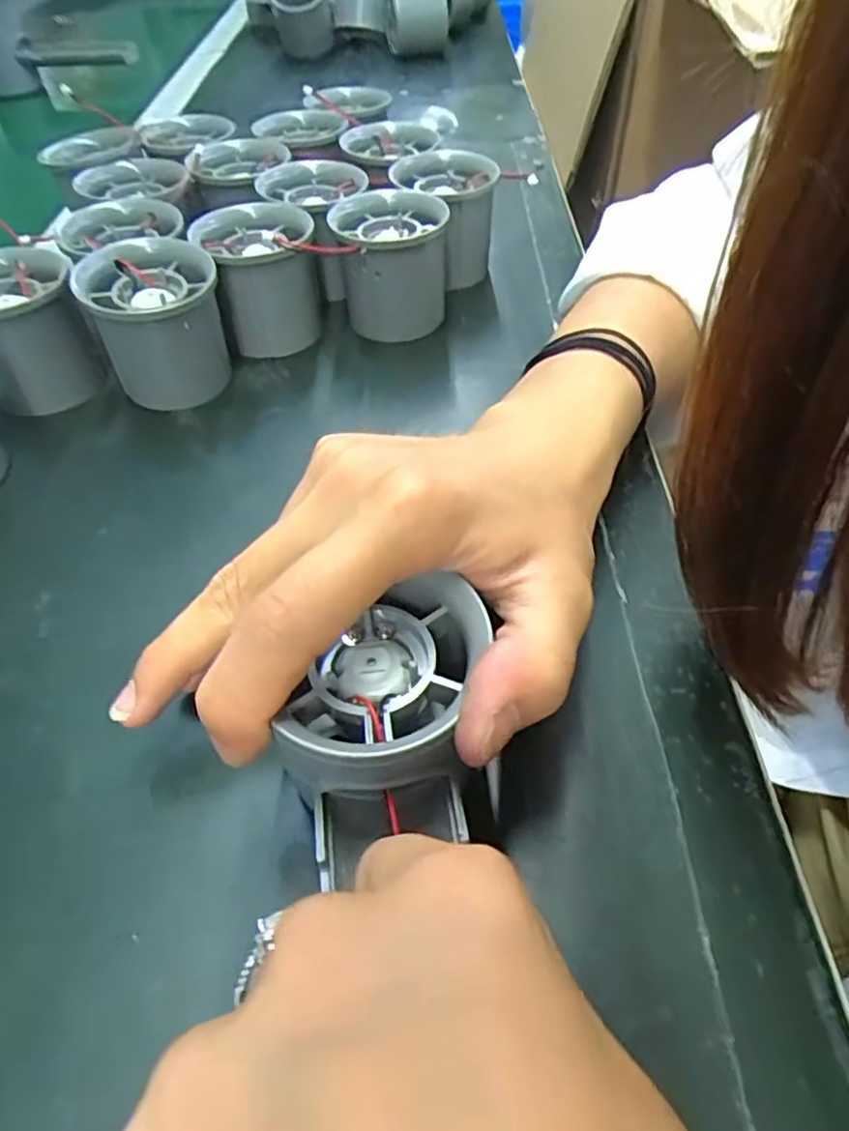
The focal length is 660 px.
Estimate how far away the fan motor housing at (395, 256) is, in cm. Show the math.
Opposite edges: (388, 188), (388, 344)
Real span ≈ 7.7 cm
Span in pixels = 344 - 188 = 156 px
Distance = focal length · real span / span in pixels = 660 · 7.7 / 156 = 32.6 cm
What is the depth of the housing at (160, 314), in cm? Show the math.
Opposite edges: (151, 237), (151, 410)
Real span ≈ 7.5 cm
Span in pixels = 410 - 237 = 173 px
Distance = focal length · real span / span in pixels = 660 · 7.5 / 173 = 28.6 cm
